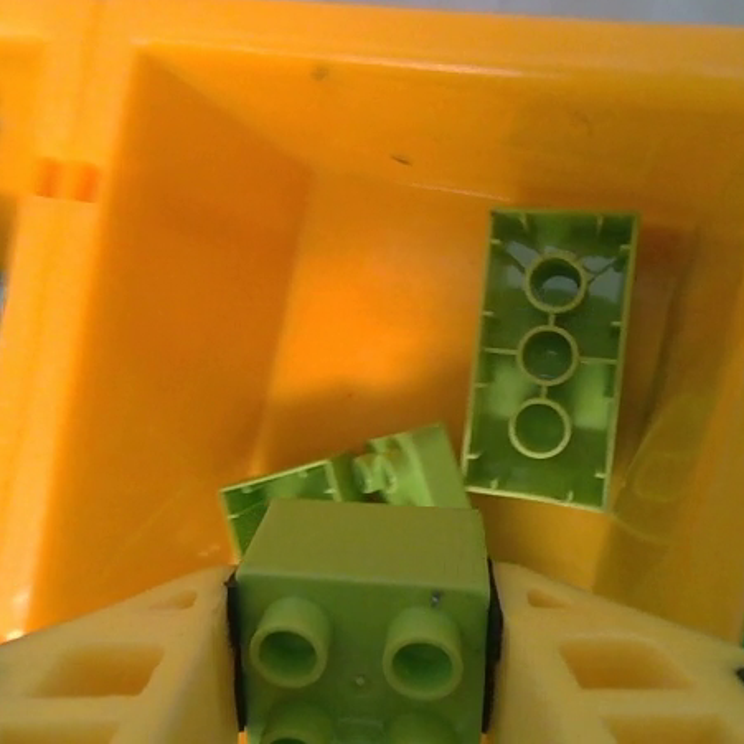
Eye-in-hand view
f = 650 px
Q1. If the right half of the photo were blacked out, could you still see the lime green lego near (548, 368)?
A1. no

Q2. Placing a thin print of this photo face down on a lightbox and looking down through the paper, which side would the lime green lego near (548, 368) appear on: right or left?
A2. left

